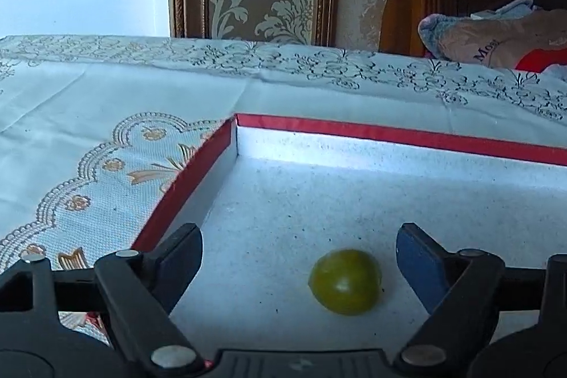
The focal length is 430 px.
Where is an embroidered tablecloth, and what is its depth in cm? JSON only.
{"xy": [19, 136], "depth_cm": 32.2}
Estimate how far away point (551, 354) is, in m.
0.054
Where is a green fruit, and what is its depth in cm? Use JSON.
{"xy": [345, 280], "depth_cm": 18.5}
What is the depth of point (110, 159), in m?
0.307
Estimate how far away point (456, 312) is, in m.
0.072
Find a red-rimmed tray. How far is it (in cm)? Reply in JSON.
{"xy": [424, 139], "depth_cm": 29.7}
